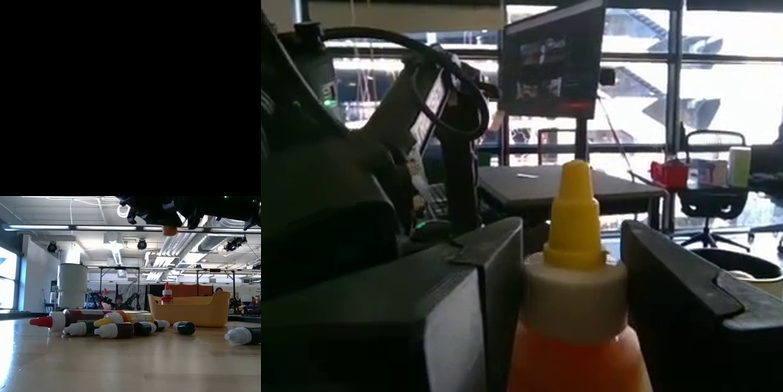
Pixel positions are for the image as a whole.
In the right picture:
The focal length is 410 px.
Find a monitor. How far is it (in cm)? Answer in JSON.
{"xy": [554, 58], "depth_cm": 120.0}
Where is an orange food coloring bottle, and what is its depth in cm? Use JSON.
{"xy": [576, 318], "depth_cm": 8.7}
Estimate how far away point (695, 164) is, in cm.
257.4
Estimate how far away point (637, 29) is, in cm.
356.8
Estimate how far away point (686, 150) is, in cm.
318.7
